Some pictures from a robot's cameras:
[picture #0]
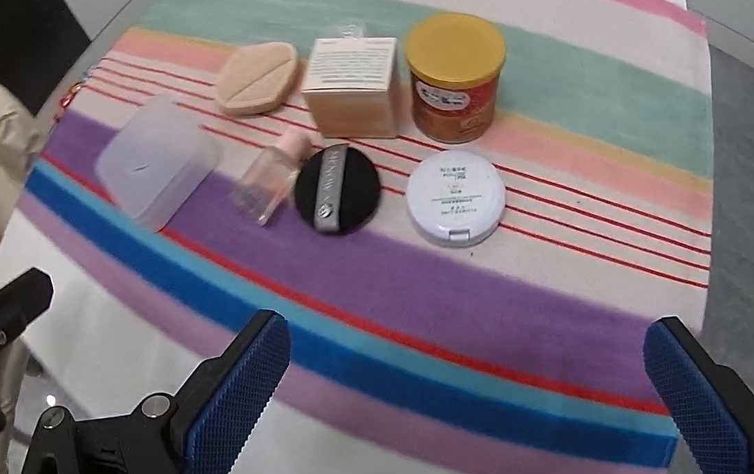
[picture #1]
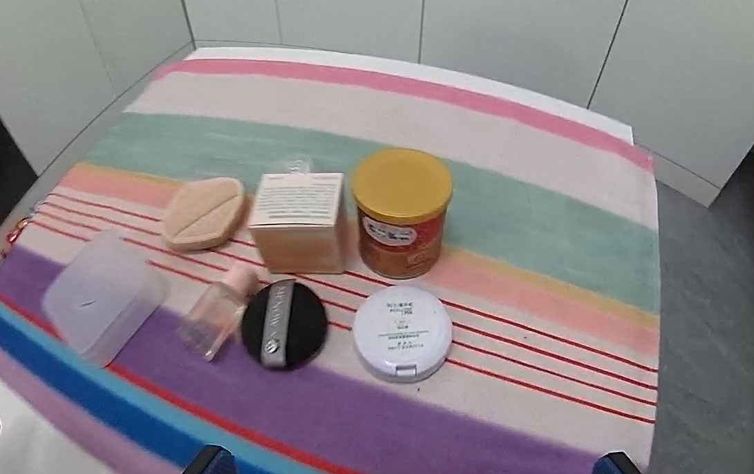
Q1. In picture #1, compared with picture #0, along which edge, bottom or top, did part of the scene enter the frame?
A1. top

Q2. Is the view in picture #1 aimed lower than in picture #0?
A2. no

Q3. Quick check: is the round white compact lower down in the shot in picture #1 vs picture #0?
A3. yes

